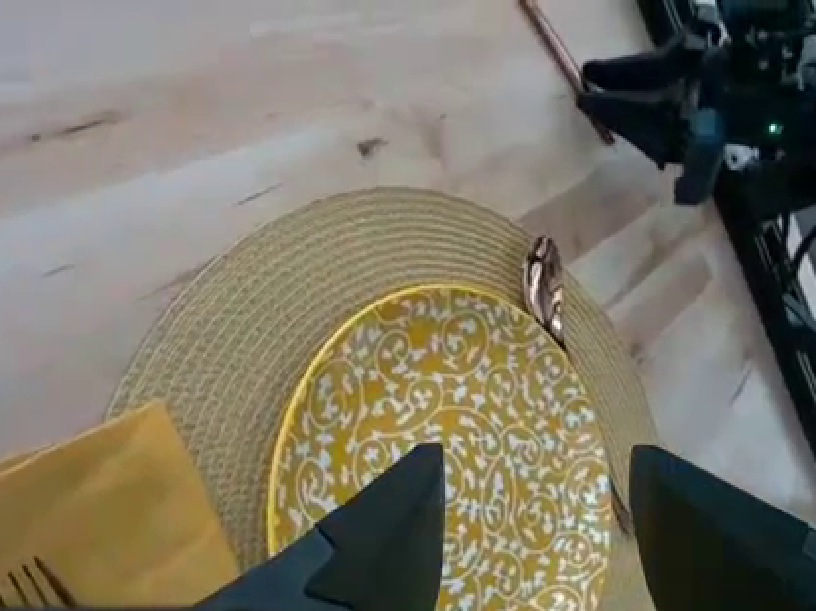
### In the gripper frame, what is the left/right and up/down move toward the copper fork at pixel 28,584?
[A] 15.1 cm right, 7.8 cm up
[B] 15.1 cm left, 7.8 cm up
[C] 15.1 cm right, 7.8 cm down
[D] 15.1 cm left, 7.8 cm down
[D] 15.1 cm left, 7.8 cm down

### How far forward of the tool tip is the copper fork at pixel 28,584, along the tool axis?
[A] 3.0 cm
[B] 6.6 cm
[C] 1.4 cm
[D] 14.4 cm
[B] 6.6 cm

